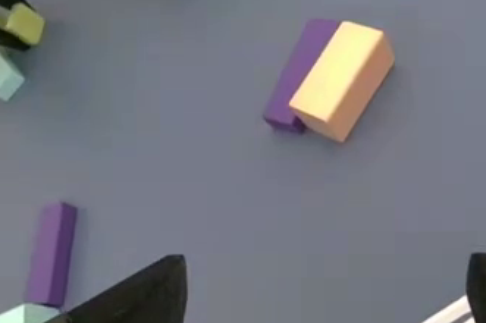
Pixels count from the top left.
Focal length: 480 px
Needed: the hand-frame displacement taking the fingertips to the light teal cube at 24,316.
17.6 centimeters left, then 12.8 centimeters down, then 16.4 centimeters forward
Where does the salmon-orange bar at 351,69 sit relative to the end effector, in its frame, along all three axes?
3.0 centimeters right, then 2.7 centimeters up, then 17.4 centimeters forward
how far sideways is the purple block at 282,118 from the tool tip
0.8 centimeters left
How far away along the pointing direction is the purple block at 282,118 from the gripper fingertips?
roughly 18.8 centimeters
